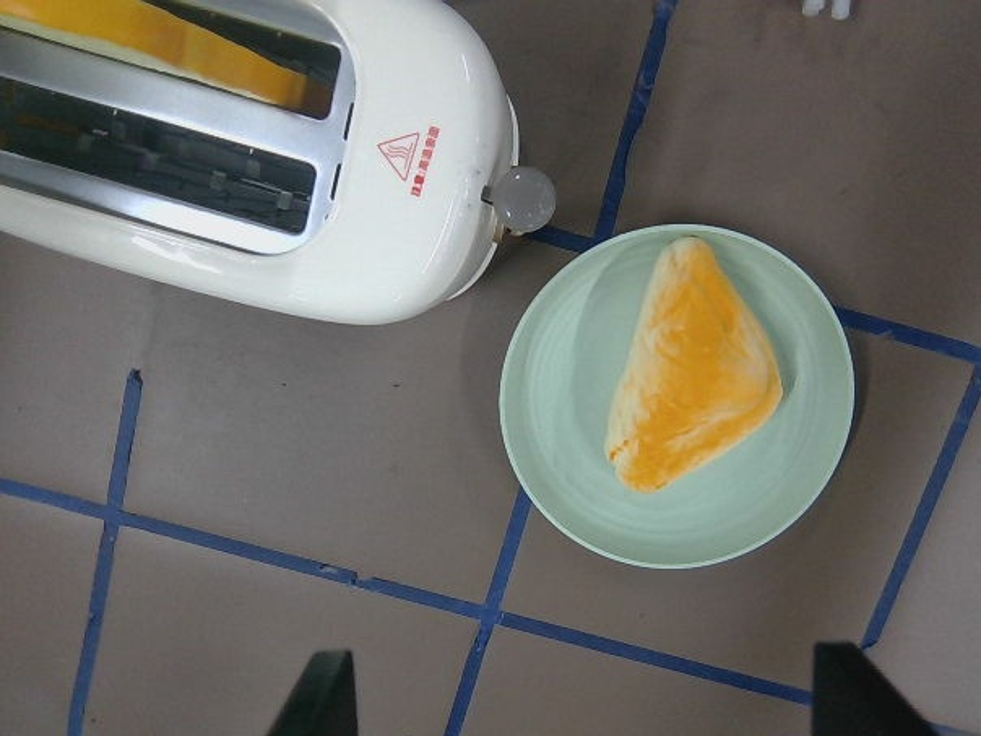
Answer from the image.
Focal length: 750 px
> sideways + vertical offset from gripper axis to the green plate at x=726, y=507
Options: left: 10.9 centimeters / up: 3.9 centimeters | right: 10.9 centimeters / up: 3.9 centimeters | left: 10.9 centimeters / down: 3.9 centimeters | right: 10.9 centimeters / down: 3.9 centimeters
right: 10.9 centimeters / down: 3.9 centimeters
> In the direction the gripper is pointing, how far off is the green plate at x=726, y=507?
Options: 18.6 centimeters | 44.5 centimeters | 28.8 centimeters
28.8 centimeters
